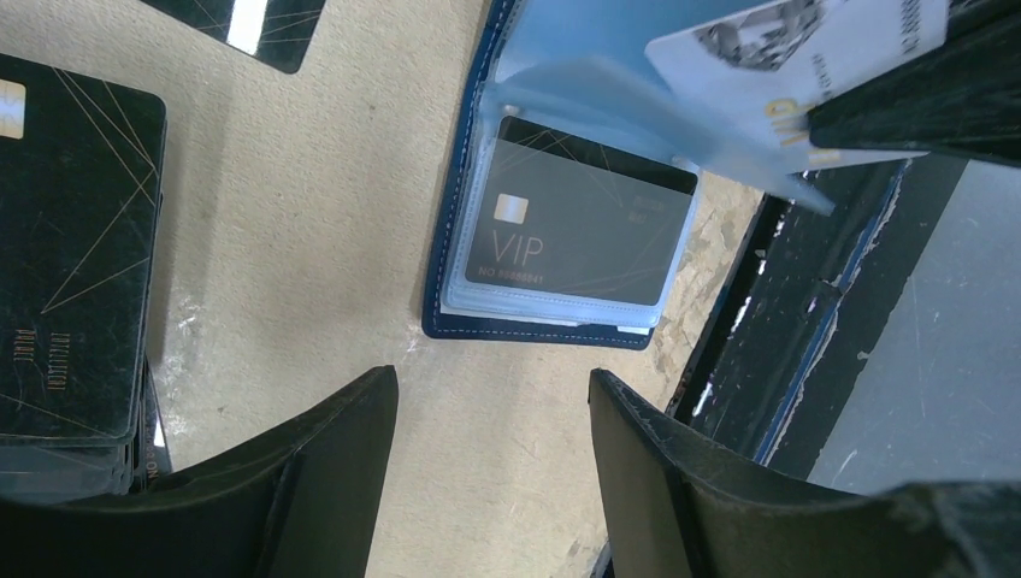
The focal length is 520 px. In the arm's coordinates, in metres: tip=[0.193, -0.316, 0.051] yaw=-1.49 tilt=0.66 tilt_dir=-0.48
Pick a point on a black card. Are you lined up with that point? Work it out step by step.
Black card: pixel (583, 213)
Spot straight below the gripper: (456, 336)
Error right in the image: about 0.045 m
Error up in the image: about 0.040 m
Image right, in the arm's axes = (cos(yaw), sin(yaw)) = (cos(-1.49), sin(-1.49)) = (0.081, -0.997)
Image up, in the arm's axes = (-sin(yaw), cos(yaw)) = (0.997, 0.081)
Move = error right * image right + error up * image up = 0.045 * (0.081, -0.997) + 0.040 * (0.997, 0.081) = (0.044, -0.042) m
Goal = tip + move = (0.193, -0.316) + (0.044, -0.042) = (0.237, -0.358) m
Distance to move = sqrt(0.044^2 + (-0.042)^2) = 0.061 m
Lined up (within 0.02 m)? 0.061 >= 0.02, so no
